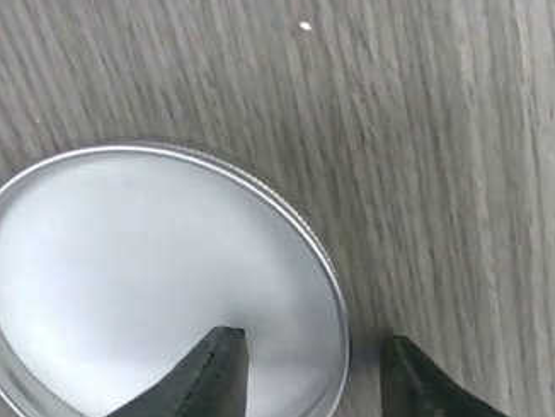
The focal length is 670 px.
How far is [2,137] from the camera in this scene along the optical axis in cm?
14.4

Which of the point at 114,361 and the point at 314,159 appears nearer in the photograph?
the point at 314,159

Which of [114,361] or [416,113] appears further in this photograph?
[114,361]

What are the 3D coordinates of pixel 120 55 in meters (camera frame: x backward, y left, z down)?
(-0.133, 0.030, -0.029)

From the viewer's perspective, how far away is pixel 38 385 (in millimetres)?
167

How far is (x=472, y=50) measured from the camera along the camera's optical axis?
0.12 meters

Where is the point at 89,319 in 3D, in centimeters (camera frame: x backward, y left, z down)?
(-15.6, 4.3, 2.6)

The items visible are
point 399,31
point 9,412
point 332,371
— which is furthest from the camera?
point 9,412

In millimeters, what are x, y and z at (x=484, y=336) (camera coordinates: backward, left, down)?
(-144, -46, 28)

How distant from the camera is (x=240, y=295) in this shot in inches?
5.85

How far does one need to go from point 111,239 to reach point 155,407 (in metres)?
0.06

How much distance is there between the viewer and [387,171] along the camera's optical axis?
0.437 ft

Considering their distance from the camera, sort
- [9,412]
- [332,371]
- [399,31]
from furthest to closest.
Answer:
1. [9,412]
2. [332,371]
3. [399,31]

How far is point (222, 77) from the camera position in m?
0.13

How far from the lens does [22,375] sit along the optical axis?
16.7 centimetres

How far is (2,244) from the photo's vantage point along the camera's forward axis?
151 millimetres

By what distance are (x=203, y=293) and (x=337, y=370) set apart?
0.117 feet

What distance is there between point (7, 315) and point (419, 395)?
0.10 meters

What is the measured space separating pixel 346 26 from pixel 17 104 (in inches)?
2.68

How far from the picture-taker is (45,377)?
16.5 centimetres
